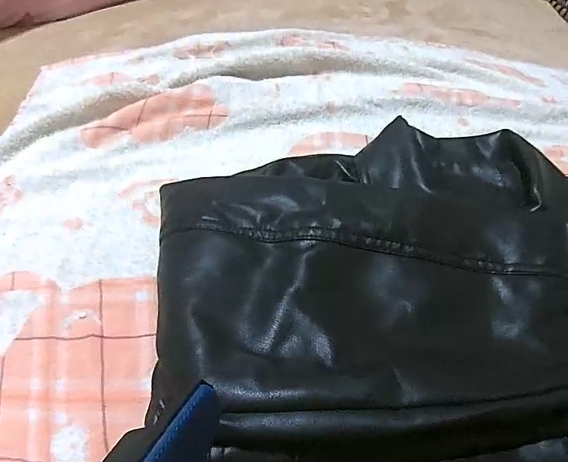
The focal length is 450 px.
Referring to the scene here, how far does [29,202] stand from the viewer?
33.5 centimetres

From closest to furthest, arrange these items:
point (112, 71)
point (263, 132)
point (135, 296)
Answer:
point (135, 296), point (263, 132), point (112, 71)

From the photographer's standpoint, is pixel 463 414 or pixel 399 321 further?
pixel 399 321

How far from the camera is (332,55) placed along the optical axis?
0.508 metres

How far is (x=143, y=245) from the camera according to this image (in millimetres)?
304

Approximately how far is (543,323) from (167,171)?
304mm

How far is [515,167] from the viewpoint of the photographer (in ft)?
1.182

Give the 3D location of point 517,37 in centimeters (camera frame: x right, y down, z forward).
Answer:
(44.7, -40.7, 76.1)

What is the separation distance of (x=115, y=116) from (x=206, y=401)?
0.372 metres

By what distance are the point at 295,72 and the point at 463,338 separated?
377 mm

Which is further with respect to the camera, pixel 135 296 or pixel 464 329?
pixel 135 296

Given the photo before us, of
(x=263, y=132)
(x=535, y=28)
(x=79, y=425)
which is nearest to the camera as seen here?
(x=79, y=425)

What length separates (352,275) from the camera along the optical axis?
235 millimetres

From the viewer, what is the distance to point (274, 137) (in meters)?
0.408

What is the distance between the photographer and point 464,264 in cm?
24.9

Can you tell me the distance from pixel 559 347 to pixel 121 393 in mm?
244

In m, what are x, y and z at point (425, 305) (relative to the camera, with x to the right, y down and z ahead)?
(0.074, 0.039, 0.226)

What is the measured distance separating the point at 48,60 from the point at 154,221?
46.0cm

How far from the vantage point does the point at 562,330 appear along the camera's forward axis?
0.216 m

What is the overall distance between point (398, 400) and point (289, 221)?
0.121 meters

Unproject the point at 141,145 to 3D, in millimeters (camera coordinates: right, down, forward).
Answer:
(-133, -78, 392)

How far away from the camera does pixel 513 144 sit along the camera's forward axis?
1.231 ft

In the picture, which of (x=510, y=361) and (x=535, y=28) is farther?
(x=535, y=28)
